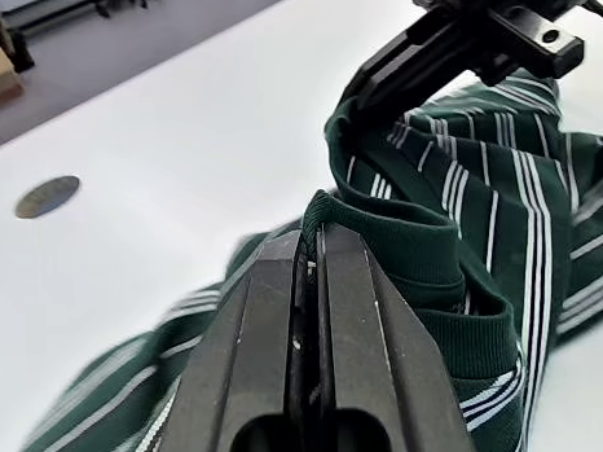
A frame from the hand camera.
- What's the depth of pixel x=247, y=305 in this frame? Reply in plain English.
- In this image, the depth of pixel x=247, y=305 is roughly 2.7 in.
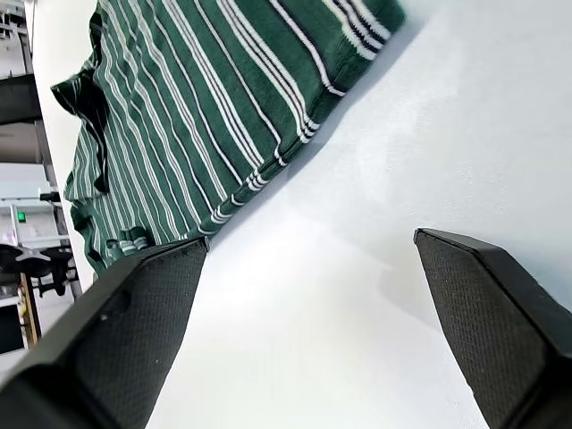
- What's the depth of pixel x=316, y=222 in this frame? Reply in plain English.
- In this image, the depth of pixel x=316, y=222 is roughly 5.7 in.
